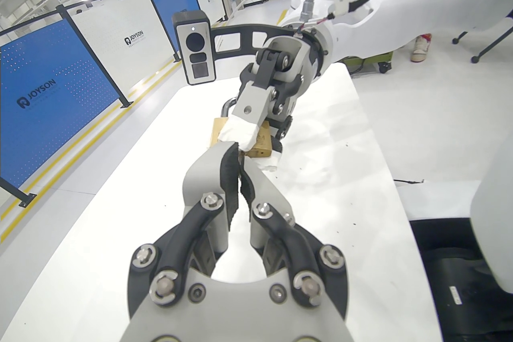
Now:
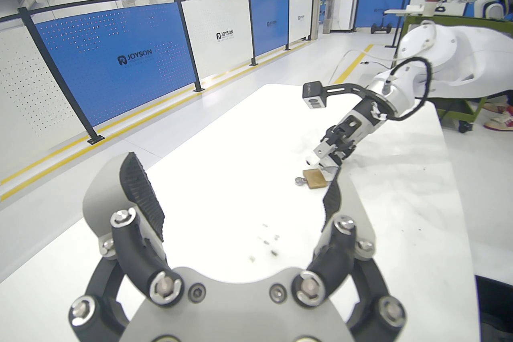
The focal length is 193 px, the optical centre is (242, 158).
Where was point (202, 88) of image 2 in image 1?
[130, 102]
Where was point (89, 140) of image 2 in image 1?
[20, 204]
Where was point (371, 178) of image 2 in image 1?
[299, 174]
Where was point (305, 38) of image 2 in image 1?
[222, 19]
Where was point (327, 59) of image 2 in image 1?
hidden
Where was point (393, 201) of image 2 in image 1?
[324, 195]
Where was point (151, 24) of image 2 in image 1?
[44, 51]
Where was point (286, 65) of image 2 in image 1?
hidden
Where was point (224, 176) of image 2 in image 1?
[144, 227]
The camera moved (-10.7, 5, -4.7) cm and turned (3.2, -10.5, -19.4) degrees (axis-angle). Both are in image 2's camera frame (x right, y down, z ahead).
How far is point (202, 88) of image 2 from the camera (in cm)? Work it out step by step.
Match in image 1: (130, 102)
Lens distortion: small
Corrected for the turn = (130, 102) rotated by (-3.2, 10.5, 19.4) degrees = (194, 92)
Parallax in x = 194 - 202 = -8 px, too small to triangulate
Estimated depth ≈ 277.4 cm
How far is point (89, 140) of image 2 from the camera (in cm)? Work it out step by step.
Match in image 1: (20, 204)
Lens distortion: too large to triangulate
Estimated depth ≈ 184.5 cm
